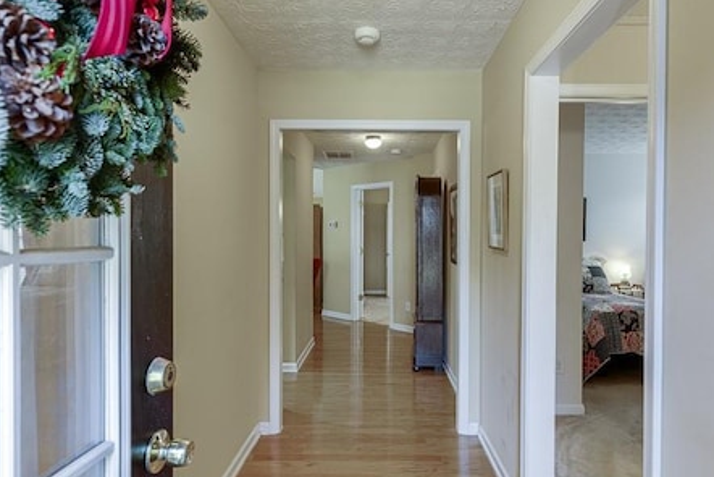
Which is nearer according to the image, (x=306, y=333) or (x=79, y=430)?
(x=79, y=430)

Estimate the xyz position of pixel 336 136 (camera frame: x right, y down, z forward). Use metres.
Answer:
(-0.21, -1.11, 5.16)

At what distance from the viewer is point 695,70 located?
38.6 inches

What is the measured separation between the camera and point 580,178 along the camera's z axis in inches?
135

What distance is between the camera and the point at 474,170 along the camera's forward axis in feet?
10.3

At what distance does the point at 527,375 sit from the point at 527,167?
3.07ft

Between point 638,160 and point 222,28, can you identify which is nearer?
point 222,28

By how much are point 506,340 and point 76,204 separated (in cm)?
231

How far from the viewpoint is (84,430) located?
2.62ft

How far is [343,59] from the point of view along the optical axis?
2.94m

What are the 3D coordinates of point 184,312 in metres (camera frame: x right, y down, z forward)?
(-0.70, 0.31, 1.97)

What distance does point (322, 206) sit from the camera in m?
7.87

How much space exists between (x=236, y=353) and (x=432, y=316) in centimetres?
256

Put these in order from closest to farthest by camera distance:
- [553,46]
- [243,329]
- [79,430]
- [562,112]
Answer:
[79,430]
[553,46]
[243,329]
[562,112]

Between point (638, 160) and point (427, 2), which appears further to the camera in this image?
point (638, 160)

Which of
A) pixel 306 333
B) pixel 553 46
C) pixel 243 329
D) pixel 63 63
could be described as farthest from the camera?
pixel 306 333

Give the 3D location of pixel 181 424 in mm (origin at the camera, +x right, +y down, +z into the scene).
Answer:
(-705, 751, 1937)

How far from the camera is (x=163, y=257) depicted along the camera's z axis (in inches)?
39.2

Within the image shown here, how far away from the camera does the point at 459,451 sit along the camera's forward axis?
115 inches

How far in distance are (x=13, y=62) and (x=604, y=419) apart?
13.0 ft

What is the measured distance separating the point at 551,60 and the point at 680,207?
1.09 m

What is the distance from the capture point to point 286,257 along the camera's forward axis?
443 centimetres

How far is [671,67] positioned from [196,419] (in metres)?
2.12
